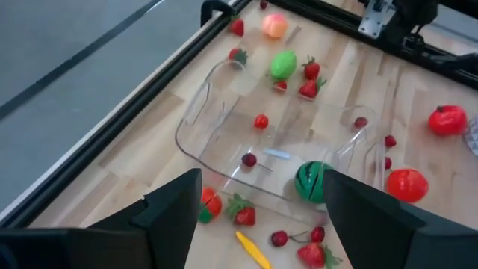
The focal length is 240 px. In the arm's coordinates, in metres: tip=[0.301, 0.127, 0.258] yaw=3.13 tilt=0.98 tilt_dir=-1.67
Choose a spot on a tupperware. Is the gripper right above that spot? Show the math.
Tupperware: pixel (275, 156)
Where the gripper would land: (226, 264)
Offset right in the picture ≈ 0.077 m
Offset up in the picture ≈ 0.163 m
Picture right, in the arm's axes = (cos(yaw), sin(yaw)) = (cos(3.13), sin(3.13)) = (-1.000, 0.012)
Picture up, in the arm's axes = (-sin(yaw), cos(yaw)) = (-0.012, -1.000)
Move = offset right × picture right + offset up × picture up = 0.077 × (-1.000, 0.012) + 0.163 × (-0.012, -1.000) = (-0.079, -0.162) m
Goal = tip + move = (0.301, 0.127) + (-0.079, -0.162) = (0.222, -0.035) m
Distance to move = √((-0.079)² + (-0.162)²) = 0.180 m
Lined up (within 0.02 m)? 0.180 ≥ 0.02, so no
